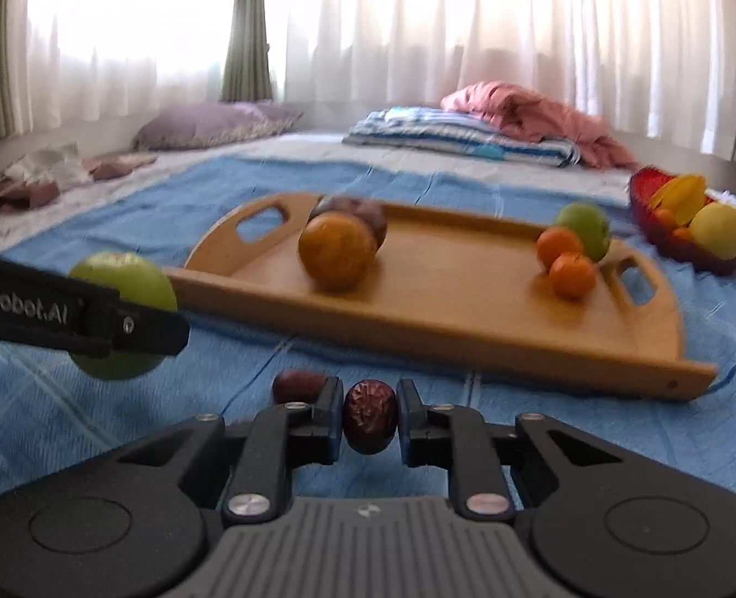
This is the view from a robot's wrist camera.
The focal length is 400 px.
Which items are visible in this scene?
The scene includes a wooden tray, orange and green fruits, wrinkled dark red dates, a red bowl of fruit, a blue cloth, folded bedding, curtains and black robotic grippers.
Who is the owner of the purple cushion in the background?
The owner of the cushion cannot be determined from the photo.
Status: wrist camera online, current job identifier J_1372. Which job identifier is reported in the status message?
J_1372
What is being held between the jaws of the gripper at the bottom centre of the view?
A wrinkled, dark red date.
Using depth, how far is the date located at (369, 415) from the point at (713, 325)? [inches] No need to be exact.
Approx. 12 inches
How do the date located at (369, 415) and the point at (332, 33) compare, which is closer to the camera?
The date located at (369, 415)
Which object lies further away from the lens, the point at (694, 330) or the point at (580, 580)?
The point at (694, 330)
